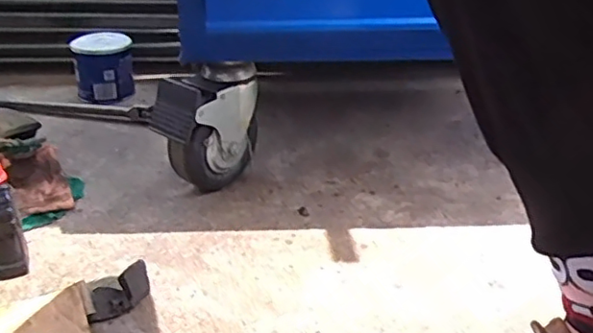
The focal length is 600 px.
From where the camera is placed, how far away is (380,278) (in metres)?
0.629

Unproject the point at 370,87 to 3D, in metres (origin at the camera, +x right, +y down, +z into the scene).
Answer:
(0.134, -0.144, 1.113)

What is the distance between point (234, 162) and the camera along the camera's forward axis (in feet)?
2.505

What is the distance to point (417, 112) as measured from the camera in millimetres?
1005

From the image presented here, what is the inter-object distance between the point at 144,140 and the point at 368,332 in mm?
473

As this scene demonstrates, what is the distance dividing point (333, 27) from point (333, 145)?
0.918 feet

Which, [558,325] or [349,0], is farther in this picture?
[349,0]

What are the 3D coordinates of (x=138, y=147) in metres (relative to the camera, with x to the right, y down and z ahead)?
(-0.229, -0.028, 0.863)

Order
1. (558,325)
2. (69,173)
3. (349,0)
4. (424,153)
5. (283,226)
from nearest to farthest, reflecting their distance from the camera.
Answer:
(558,325) → (349,0) → (283,226) → (69,173) → (424,153)

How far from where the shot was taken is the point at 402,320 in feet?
1.881

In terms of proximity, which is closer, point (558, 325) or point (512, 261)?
point (558, 325)

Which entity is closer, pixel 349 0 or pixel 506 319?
pixel 506 319

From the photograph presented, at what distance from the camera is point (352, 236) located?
2.272 ft

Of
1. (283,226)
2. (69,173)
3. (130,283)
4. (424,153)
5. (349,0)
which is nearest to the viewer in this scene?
(130,283)

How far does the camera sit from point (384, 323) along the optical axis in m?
0.568

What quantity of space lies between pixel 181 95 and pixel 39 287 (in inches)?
10.20

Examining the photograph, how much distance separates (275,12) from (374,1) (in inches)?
4.16

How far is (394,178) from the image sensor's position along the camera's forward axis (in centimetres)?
81.9

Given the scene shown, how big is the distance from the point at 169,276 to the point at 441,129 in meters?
0.512

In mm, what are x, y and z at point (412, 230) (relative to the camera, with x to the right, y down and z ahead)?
(134, 75, 708)

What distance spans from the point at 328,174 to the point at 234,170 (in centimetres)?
13.5

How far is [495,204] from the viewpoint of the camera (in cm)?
75.6

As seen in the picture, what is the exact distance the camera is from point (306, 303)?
584mm
